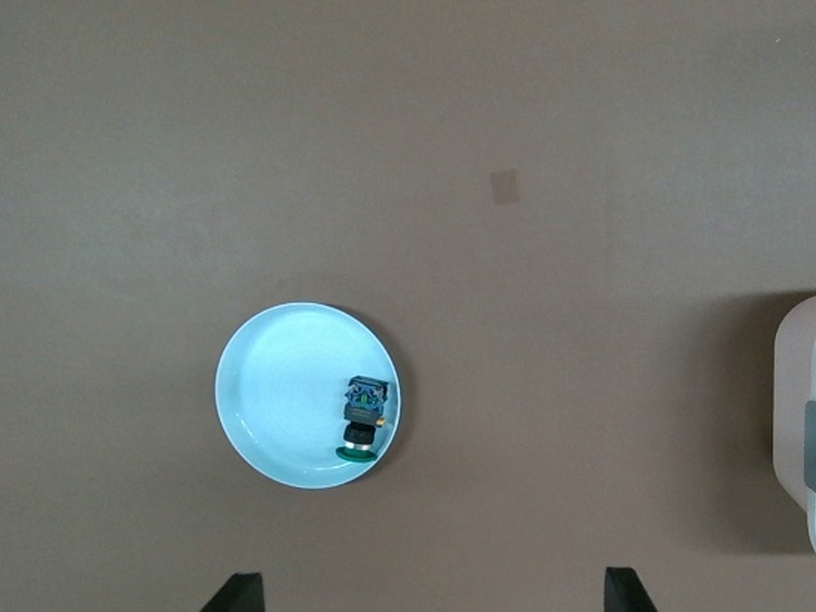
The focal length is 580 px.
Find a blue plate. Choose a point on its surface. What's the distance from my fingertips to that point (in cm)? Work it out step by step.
Where the fingertips would meet: at (438, 580), depth ≈ 16.4 cm
Blue plate: at (289, 363), depth ≈ 57.1 cm
Ahead = object depth − fingertip depth = 57.1 − 16.4 = 40.7 cm
Right of the fingertips ≈ -17.4 cm
Down from the fingertips ≈ -6.2 cm
Distance = √(ahead² + right² + down²) = √(40.7² + (-17.4)² + (-6.2)²) = 44.7 cm
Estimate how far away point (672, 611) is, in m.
0.580
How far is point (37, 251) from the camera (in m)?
0.579
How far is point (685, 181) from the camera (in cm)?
51.8
